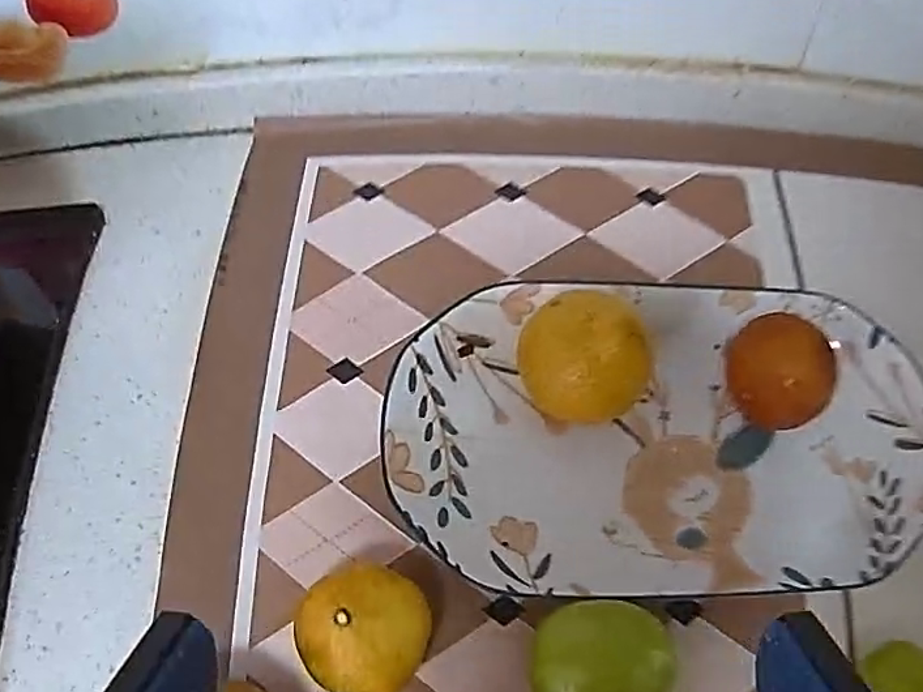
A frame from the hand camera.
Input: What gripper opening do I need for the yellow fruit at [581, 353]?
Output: Probably around 0.058m.
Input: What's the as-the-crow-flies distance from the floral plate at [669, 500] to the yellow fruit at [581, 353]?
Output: Roughly 0.087m.
